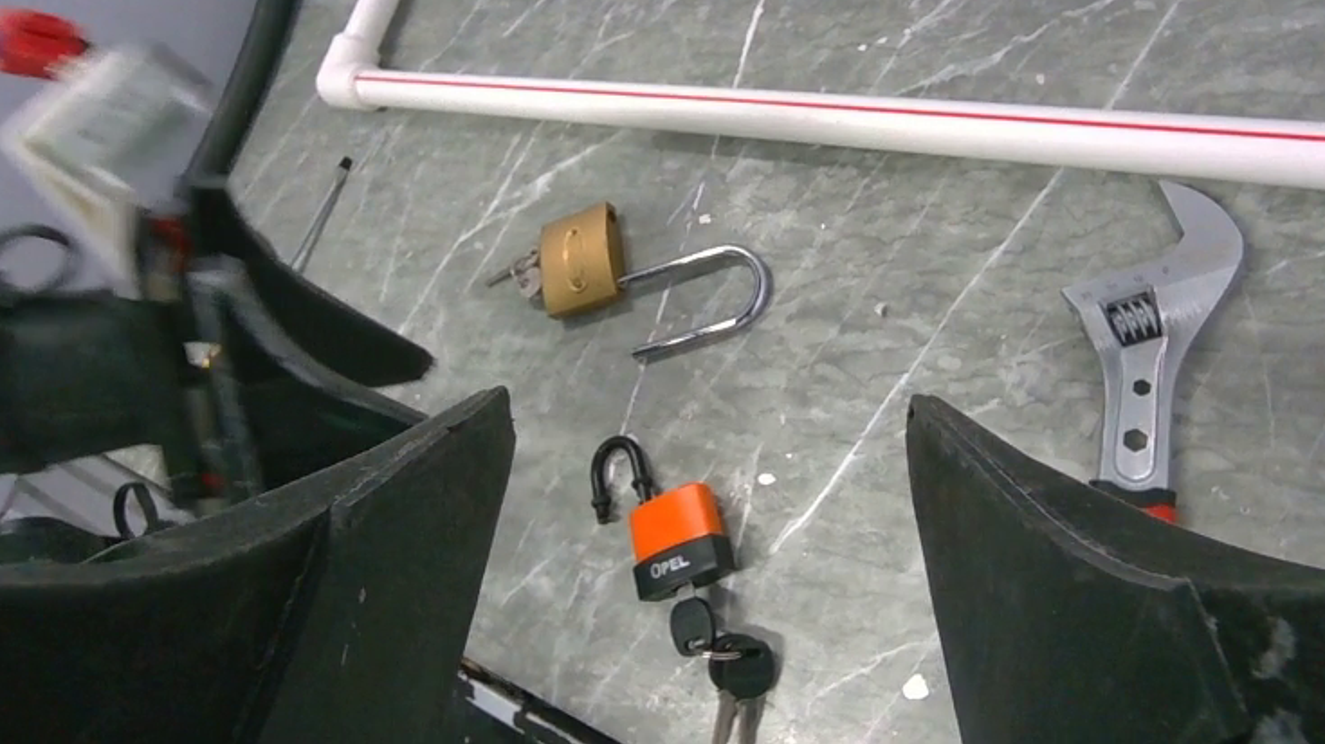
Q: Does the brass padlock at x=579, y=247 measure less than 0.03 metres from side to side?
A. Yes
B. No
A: B. No
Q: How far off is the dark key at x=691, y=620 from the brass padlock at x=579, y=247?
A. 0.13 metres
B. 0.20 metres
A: B. 0.20 metres
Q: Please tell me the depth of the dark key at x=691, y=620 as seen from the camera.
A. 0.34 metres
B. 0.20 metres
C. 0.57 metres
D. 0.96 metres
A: A. 0.34 metres
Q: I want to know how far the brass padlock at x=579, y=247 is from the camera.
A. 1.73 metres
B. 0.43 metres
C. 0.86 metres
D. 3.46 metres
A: B. 0.43 metres
